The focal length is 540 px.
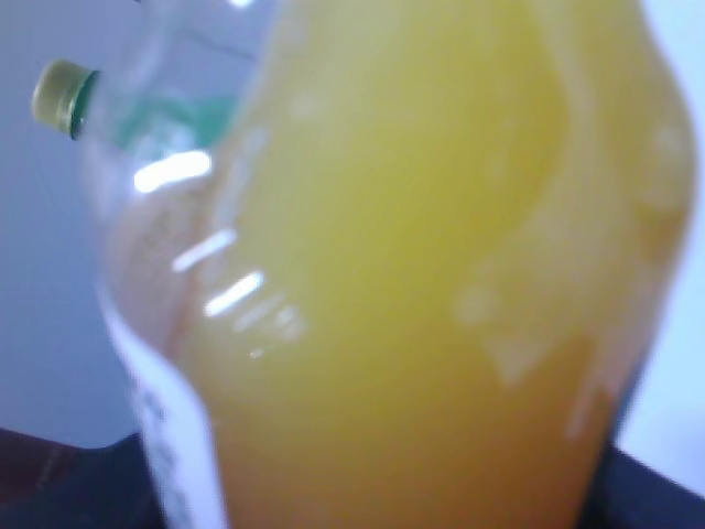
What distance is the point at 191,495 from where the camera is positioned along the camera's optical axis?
0.077m

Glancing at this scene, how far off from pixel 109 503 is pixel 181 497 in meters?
0.011

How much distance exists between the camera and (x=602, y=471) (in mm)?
75

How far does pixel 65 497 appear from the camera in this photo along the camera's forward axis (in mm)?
67

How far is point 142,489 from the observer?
69 millimetres

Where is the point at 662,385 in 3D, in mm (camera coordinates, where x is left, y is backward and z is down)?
(-106, -188, 47)

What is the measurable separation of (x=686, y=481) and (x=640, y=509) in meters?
0.132

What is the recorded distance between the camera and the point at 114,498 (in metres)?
0.067

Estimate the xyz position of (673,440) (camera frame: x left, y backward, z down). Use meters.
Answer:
(-0.103, -0.178, 0.062)

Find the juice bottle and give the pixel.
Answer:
[441, 276]

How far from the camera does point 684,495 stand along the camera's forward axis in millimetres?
68

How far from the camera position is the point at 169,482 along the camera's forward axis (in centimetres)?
7.2

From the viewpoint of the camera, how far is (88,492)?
0.224ft

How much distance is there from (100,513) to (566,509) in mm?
57
